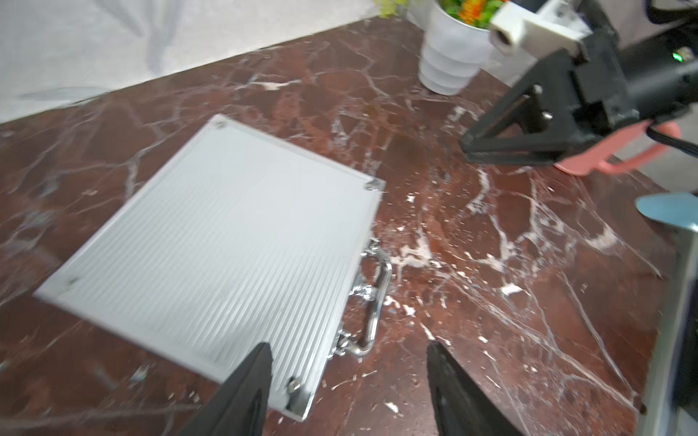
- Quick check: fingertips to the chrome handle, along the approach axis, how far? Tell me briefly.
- 9.9 centimeters in the pointing direction.
